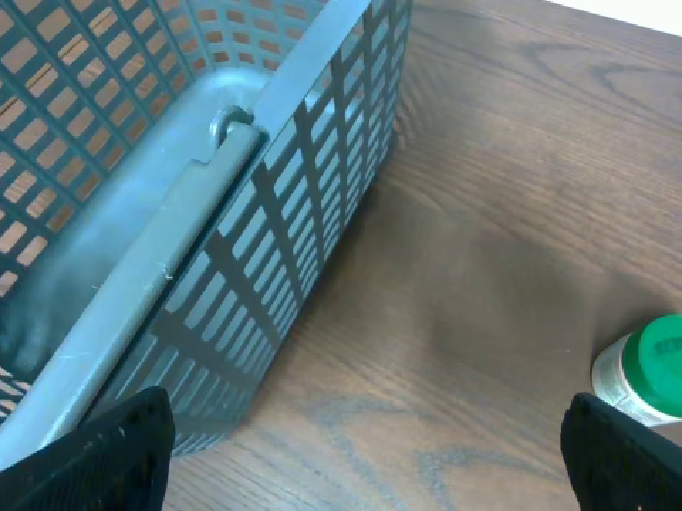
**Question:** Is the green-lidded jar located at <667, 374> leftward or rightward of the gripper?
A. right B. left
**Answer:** A

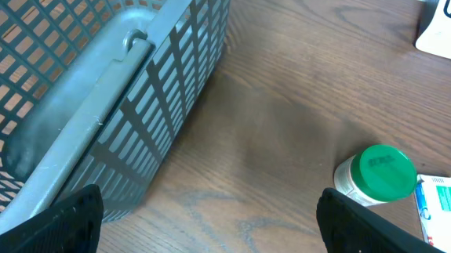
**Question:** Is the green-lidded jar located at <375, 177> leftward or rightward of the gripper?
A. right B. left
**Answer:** A

